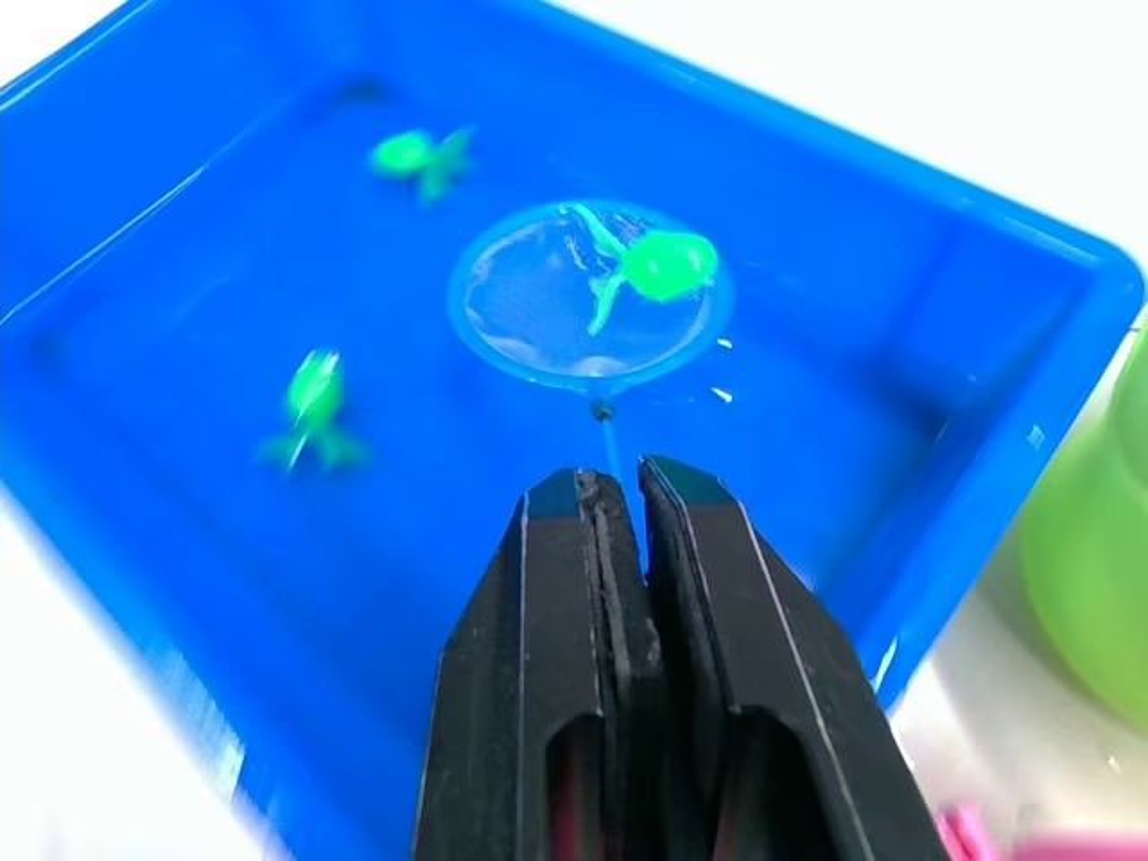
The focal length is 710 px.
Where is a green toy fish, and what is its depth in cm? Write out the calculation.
Location: (404, 156)
Edge pixels: (372, 167), (469, 164)
Span in the image = √((469 - 372)² + (167 - 164)²) = 97 px
Actual span ≈ 3.8 cm
Depth = focal length × actual span / span in the image = 710 × 3.8 / 97 = 27.8 cm
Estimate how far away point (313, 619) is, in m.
0.186
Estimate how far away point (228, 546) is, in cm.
19.9
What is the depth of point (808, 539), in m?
0.188
